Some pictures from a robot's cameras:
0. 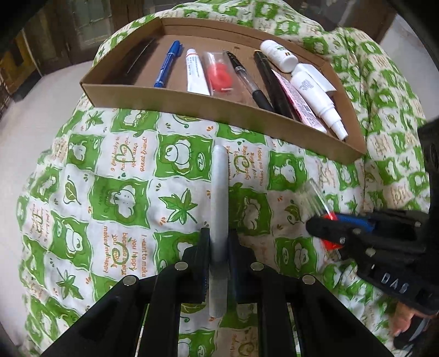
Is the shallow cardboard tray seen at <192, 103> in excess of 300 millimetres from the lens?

No.

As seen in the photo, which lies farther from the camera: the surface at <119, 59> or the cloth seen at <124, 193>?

The surface at <119, 59>.

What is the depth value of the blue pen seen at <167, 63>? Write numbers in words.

One hundred forty-six millimetres.

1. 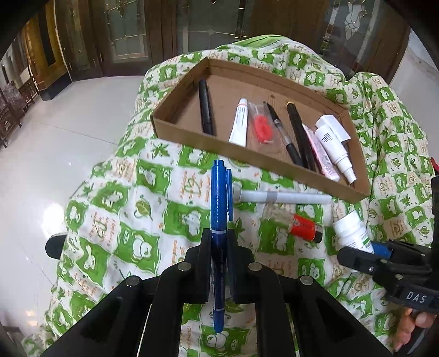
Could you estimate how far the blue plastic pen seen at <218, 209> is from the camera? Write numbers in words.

One hundred fourteen millimetres.

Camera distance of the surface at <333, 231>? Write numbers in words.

One hundred seventy-five millimetres.

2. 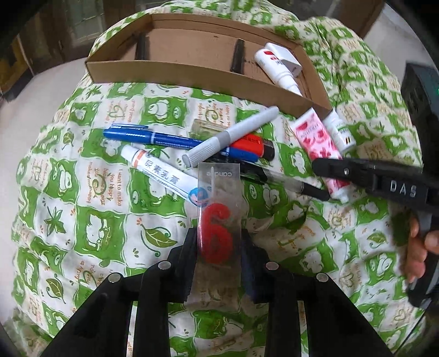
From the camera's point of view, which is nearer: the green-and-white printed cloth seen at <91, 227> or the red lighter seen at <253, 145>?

The green-and-white printed cloth.

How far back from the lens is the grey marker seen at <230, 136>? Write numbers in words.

One hundred thirty-seven millimetres.

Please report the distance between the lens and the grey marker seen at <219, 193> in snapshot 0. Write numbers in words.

One hundred fourteen millimetres.

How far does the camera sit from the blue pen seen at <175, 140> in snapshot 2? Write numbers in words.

One hundred thirty-one millimetres.

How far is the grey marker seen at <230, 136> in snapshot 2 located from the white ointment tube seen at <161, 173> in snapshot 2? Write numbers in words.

Sixty-four millimetres.

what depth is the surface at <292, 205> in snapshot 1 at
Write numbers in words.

One hundred eighty-three millimetres.

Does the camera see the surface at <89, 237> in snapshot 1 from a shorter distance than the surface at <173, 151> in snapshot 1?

Yes.

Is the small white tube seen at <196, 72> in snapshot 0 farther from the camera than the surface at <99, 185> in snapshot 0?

Yes.

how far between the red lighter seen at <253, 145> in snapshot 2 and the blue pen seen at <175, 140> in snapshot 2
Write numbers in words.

Seventy millimetres.

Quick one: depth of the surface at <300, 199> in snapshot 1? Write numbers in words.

One hundred seventy-nine millimetres.

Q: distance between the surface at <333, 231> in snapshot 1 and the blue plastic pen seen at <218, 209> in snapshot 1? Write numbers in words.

One hundred sixty-seven millimetres.

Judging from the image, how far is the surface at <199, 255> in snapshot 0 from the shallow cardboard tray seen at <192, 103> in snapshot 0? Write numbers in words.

One hundred eight millimetres.

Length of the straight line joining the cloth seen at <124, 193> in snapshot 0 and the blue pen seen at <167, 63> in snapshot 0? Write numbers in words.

One hundred fifty-one millimetres.

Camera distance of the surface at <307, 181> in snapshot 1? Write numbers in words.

One hundred eighty-five millimetres.

